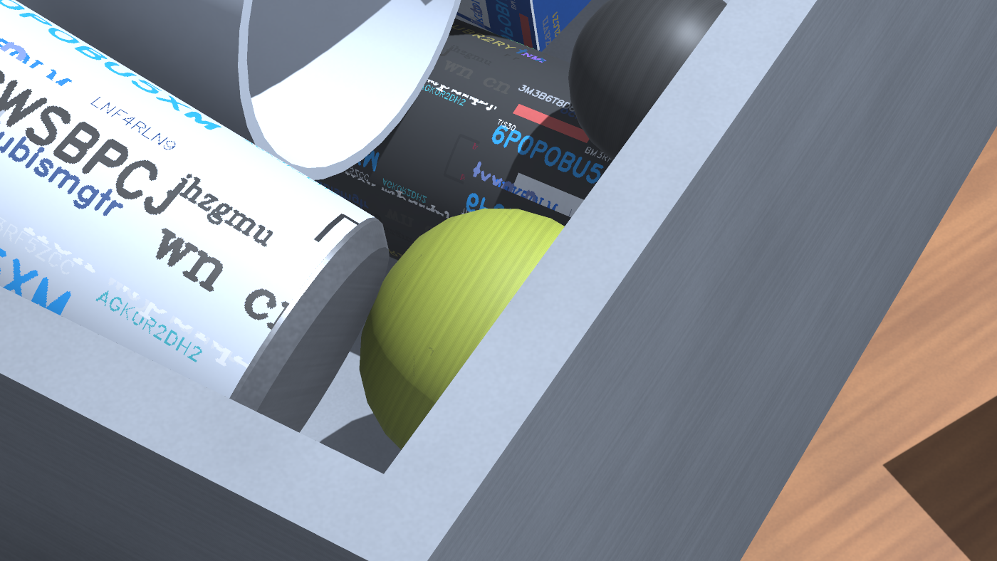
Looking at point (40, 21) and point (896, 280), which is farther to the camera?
point (896, 280)

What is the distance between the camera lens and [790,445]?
1.532 feet

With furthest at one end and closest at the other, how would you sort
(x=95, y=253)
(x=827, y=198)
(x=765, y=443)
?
(x=765, y=443)
(x=827, y=198)
(x=95, y=253)

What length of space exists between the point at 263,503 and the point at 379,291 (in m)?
0.157

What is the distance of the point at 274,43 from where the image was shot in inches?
19.03

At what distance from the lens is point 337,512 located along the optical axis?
28.2 centimetres

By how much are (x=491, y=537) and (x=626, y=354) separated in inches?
1.66

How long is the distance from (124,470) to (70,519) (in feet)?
0.112

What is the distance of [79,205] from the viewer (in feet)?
1.246

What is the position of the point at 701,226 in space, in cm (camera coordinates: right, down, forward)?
(3.4, -0.9, 33.1)

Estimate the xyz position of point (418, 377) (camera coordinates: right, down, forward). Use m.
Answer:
(-0.017, 0.020, 0.418)

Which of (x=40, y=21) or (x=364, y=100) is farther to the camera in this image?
(x=364, y=100)

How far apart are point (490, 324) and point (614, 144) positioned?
0.171ft

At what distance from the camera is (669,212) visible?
12.30 inches

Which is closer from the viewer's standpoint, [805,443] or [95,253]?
[95,253]

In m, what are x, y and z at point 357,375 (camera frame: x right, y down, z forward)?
(-0.035, 0.024, 0.502)

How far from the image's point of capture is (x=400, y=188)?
47.9cm

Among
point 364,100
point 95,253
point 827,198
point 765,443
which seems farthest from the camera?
point 364,100

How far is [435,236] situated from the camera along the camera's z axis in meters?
0.430

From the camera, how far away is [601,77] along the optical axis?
43.0 centimetres

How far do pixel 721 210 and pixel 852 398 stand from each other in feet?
0.554

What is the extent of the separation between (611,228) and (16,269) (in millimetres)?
129

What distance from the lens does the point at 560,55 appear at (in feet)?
1.862
